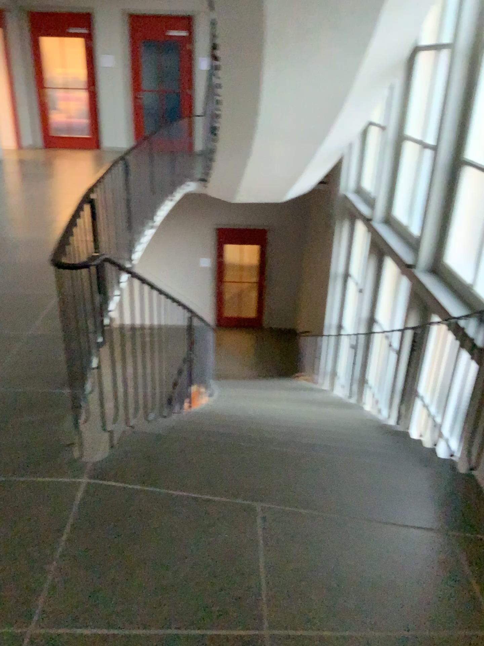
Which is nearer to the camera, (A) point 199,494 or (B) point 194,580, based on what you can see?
(B) point 194,580

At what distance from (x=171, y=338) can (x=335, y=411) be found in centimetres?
170

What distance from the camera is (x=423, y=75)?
450 cm

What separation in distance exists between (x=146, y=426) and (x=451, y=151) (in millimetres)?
3265

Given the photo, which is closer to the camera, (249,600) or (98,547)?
(249,600)

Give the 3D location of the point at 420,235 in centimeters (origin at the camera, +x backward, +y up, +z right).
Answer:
(-465, 70, 155)

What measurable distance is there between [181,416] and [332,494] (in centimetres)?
118

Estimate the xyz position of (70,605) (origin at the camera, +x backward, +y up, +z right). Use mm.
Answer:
(-1722, -924, -544)

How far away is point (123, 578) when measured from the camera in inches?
71.8

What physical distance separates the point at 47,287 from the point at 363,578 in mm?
3266

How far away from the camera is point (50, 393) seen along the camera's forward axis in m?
2.84

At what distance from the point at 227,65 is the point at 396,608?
4.25m

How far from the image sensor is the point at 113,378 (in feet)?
9.26

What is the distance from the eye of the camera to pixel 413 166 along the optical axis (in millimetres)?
4828

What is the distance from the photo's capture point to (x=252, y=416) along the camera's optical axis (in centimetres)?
361

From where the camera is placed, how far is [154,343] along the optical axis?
3020 mm

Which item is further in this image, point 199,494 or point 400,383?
point 400,383

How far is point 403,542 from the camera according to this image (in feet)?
6.56

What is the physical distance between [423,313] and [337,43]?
2306 mm

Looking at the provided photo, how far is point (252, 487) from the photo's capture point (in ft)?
7.36

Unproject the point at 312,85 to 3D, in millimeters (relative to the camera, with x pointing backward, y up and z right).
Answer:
(-4582, 1954, 609)

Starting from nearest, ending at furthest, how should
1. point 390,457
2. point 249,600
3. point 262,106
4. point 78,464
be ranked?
point 249,600 → point 78,464 → point 390,457 → point 262,106

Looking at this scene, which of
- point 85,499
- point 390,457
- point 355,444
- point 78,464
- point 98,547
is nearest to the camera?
point 98,547
